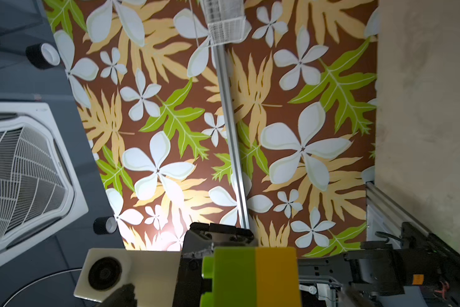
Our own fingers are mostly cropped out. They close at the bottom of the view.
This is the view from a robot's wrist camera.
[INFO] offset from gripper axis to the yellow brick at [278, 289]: right 20 millimeters, up 5 millimeters
